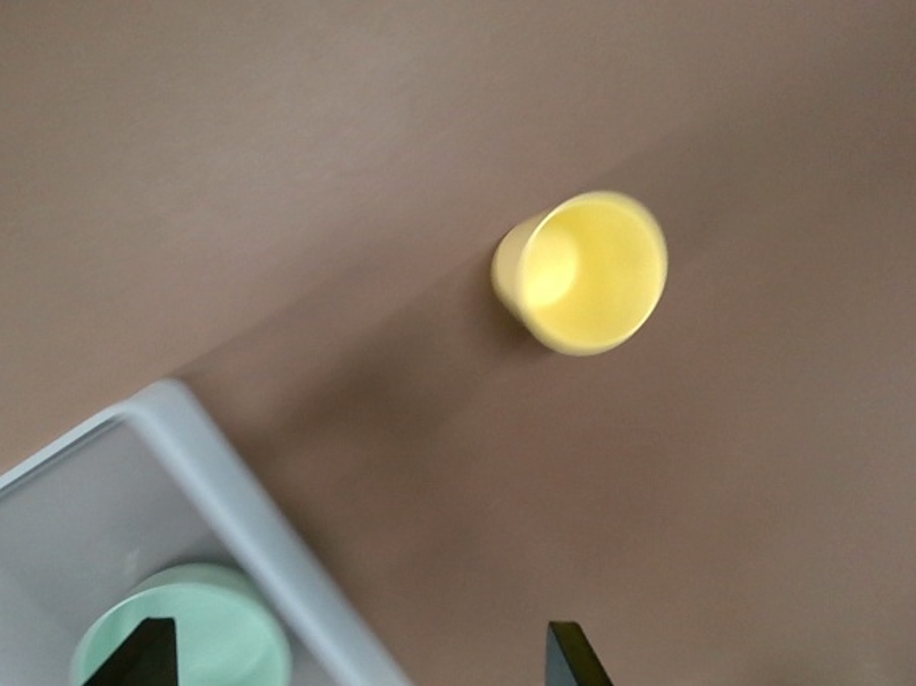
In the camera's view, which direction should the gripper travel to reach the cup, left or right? right
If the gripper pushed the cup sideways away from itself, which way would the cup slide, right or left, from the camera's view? right
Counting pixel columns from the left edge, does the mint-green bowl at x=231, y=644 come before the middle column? yes
